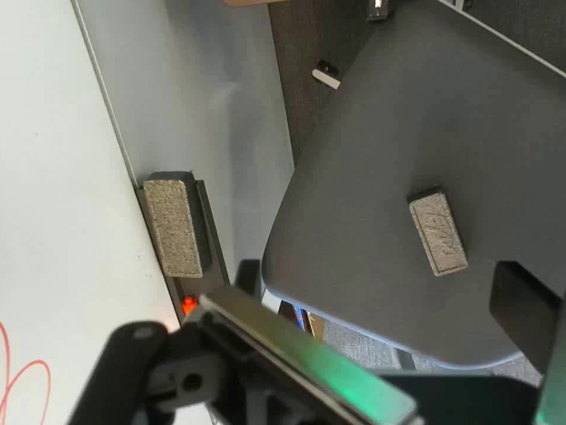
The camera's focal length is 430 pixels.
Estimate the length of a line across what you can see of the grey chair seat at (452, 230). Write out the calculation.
Actual span ≈ 45.8 cm
Edge pixels: (387, 341), (550, 67)
Apparent span = √((550 − 387)² + (341 − 67)²) = 319 px
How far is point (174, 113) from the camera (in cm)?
62.8
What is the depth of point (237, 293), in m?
0.12
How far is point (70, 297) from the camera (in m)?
0.39
